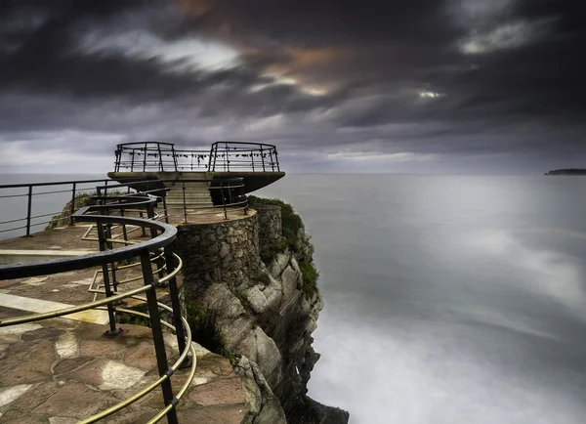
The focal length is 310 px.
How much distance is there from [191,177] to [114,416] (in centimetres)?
1260

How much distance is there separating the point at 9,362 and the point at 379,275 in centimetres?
7766

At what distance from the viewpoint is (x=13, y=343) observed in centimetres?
322

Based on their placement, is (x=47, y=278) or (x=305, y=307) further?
(x=305, y=307)

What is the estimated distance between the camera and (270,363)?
9.34 metres

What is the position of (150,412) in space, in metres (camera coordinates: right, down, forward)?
(-1.05, 1.48, 2.29)

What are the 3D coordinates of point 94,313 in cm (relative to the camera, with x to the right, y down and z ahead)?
(-252, 128, 393)

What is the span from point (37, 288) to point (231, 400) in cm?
424

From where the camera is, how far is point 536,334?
51.4 m

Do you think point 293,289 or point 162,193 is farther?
point 293,289

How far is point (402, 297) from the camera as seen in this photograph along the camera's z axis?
64.5 m

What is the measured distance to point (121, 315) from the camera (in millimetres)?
4605

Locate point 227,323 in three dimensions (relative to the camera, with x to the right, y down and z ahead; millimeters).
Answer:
(-1861, 3156, 8758)

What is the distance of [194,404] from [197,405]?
3 centimetres

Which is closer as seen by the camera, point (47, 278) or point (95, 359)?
point (95, 359)

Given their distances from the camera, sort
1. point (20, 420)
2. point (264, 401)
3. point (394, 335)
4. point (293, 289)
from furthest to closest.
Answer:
1. point (394, 335)
2. point (293, 289)
3. point (264, 401)
4. point (20, 420)

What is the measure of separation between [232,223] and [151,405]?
747 centimetres

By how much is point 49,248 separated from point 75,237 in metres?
1.24

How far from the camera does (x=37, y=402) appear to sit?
7.69 feet

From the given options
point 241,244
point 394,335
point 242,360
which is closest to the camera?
point 242,360

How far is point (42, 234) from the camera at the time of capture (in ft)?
27.1

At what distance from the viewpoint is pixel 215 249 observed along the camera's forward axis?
9.38 meters

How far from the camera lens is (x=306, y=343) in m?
14.7
